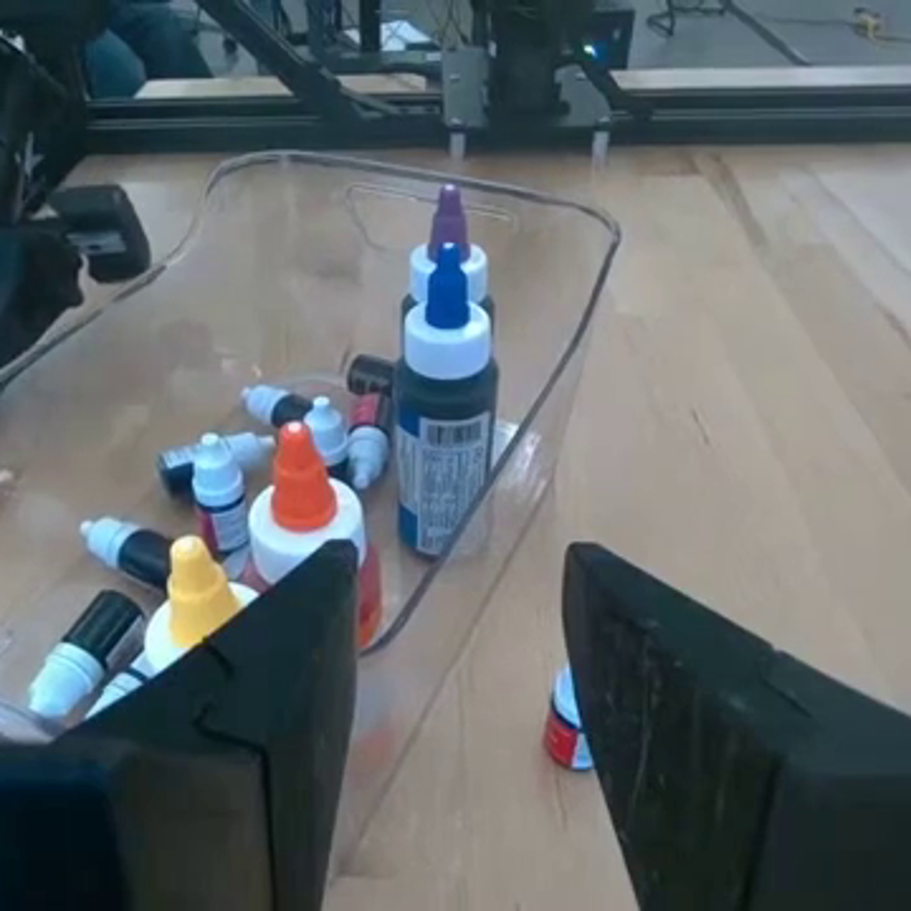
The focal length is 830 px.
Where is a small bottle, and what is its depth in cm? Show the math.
Location: (307, 507)
Edges: (252, 526), (365, 538)
Size in the image = sqrt((365 - 252)^2 + (538 - 526)^2) = 114 px
Physical size: about 2.7 cm
Depth = focal length * physical size / size in the image = 830 * 2.7 / 114 = 19.7 cm
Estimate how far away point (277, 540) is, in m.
0.189
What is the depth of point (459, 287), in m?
0.252
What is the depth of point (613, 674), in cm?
8.8
